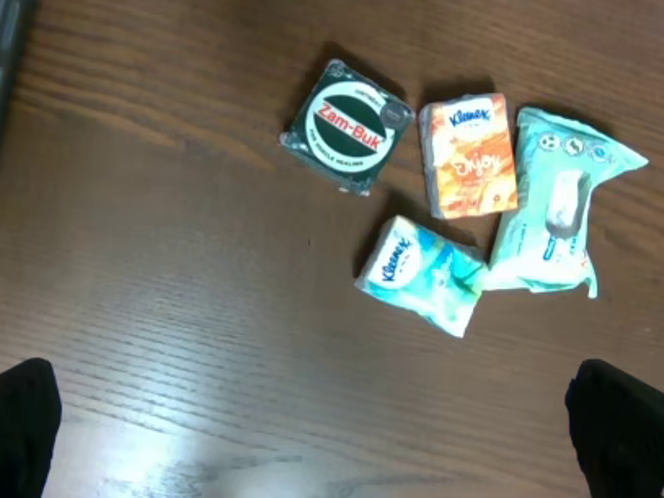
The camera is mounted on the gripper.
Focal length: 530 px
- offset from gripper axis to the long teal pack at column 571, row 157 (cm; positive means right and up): 16.7, -4.8
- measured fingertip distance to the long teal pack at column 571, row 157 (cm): 29.9
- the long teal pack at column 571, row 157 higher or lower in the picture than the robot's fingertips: higher
